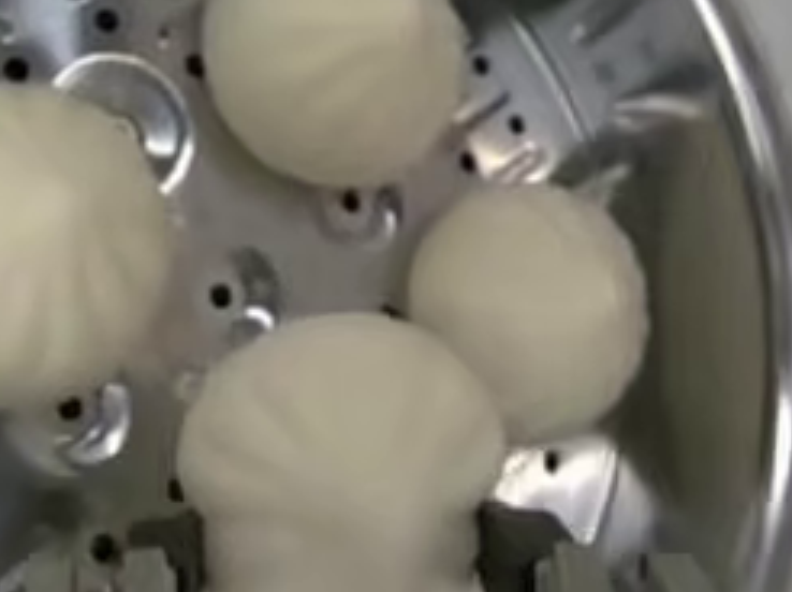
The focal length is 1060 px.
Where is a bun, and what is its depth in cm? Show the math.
Pixel: (342, 458)
Edge pixels: (178, 472), (497, 472)
Span in pixels = 497 - 178 = 319 px
Actual span ~ 6.8 cm
Distance = focal length * actual span / span in pixels = 1060 * 6.8 / 319 = 22.6 cm
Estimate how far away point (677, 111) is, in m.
0.30
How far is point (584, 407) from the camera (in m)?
0.30
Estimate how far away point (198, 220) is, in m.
0.30
